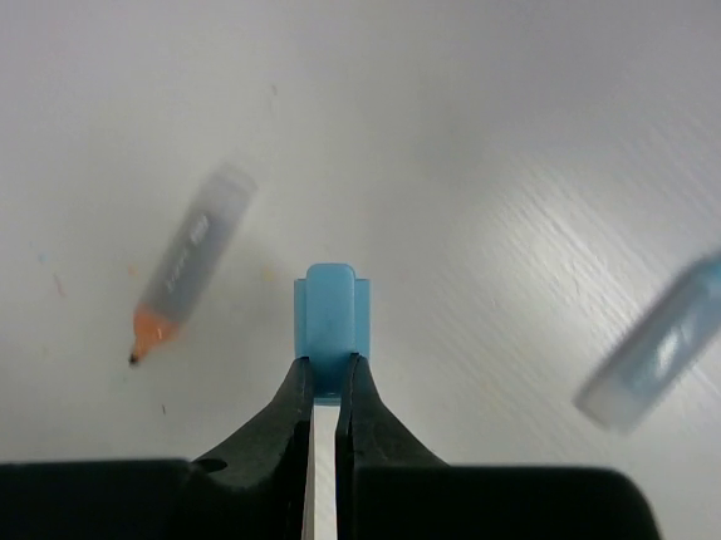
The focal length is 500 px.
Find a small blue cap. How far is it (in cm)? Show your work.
Location: (330, 300)
Edges: (295, 334), (369, 334)
Size in the image = 369 - 295 = 74 px
Actual size: about 2.3 cm
Distance from the camera = focal length * actual size / size in the image = 500 * 2.3 / 74 = 15.5 cm
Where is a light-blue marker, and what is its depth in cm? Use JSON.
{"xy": [705, 298], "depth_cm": 21.7}
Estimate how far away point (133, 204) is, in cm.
23.9
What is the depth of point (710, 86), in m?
0.214
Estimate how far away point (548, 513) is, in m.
0.032
